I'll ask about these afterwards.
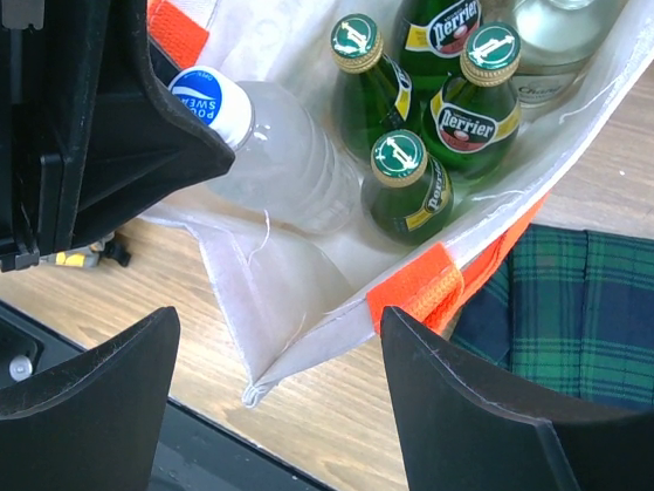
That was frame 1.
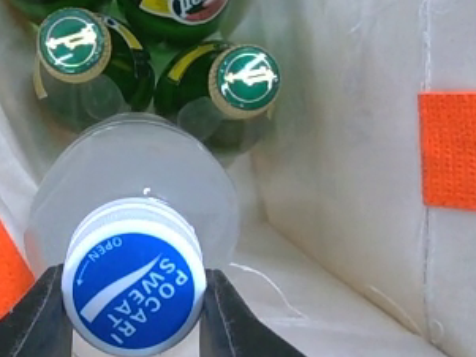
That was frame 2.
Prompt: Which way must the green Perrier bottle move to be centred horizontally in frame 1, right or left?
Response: left

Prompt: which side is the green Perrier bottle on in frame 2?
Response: left

